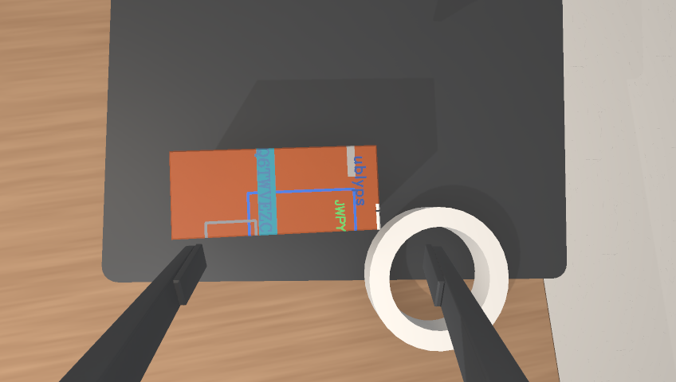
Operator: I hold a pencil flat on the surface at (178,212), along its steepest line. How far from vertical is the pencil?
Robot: ~90 deg
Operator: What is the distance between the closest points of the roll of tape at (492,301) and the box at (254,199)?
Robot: ~0.6 in
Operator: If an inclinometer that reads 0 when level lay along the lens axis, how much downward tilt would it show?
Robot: ~85 deg
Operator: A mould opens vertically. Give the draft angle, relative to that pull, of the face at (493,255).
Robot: ~90 deg
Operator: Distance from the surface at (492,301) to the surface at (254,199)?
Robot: ~7.5 in
